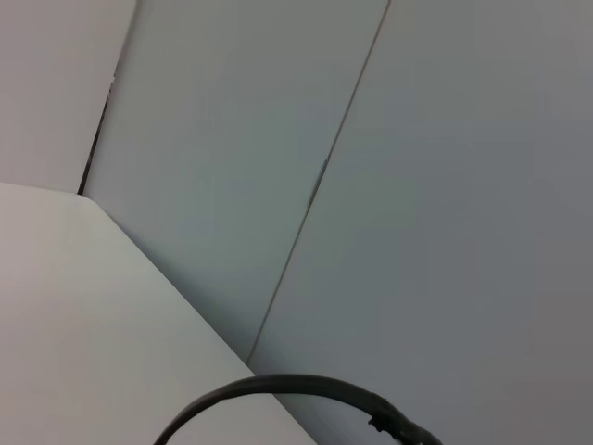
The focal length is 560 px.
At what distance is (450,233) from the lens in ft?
1.37

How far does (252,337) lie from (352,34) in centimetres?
30.3

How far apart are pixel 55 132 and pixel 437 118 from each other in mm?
519

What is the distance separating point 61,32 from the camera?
0.68m

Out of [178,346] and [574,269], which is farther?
[178,346]

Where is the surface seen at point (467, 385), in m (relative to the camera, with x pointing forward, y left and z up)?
(0.398, -0.116, -0.113)

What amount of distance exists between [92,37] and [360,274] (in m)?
0.48

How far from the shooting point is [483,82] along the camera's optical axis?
0.41 m

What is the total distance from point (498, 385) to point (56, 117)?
2.017 ft

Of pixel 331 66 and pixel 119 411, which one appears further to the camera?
pixel 331 66

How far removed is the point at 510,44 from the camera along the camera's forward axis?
39.9 centimetres

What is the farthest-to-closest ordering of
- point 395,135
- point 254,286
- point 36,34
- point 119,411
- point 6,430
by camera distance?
point 36,34
point 254,286
point 395,135
point 119,411
point 6,430

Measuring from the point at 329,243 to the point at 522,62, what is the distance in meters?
0.21

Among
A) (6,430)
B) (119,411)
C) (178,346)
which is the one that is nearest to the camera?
(6,430)

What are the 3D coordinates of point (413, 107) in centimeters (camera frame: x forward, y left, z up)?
(45.1, -8.9, 9.4)

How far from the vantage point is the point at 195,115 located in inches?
25.38

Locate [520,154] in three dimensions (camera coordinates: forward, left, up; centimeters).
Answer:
(38.6, -14.8, 4.8)

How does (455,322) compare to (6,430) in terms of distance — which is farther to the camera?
(455,322)

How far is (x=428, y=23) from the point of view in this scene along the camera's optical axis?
0.45 meters

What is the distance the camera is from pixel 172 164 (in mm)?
668

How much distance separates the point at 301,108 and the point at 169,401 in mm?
286

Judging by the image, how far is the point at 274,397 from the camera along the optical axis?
0.48m

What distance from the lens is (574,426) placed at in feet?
1.13
